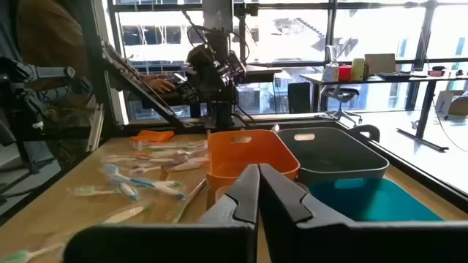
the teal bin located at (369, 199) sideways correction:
7.4 inches to the right
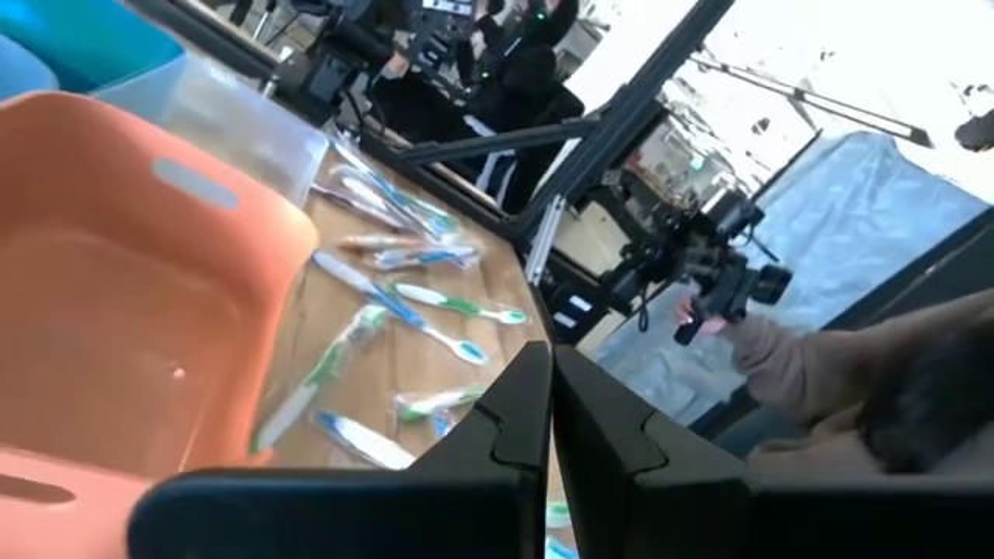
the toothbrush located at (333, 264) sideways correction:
6.1 inches to the left
